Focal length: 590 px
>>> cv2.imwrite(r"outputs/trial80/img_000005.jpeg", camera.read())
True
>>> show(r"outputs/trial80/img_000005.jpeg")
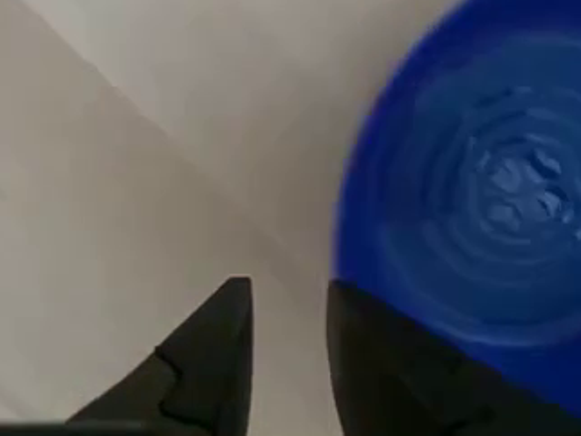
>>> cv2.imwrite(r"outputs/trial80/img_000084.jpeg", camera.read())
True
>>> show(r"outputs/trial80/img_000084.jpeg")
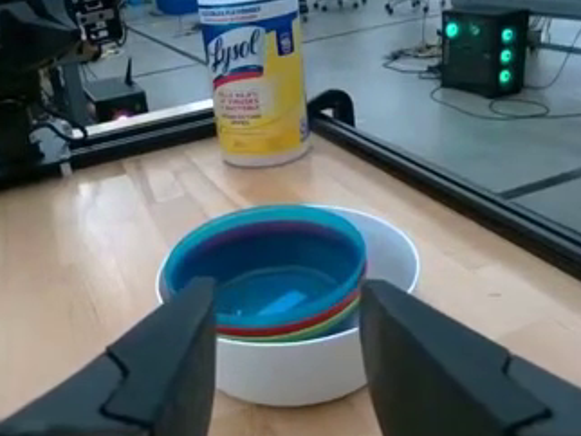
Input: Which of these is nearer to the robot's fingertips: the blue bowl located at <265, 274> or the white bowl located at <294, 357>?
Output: the white bowl
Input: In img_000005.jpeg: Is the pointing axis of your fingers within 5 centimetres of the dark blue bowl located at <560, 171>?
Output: nope
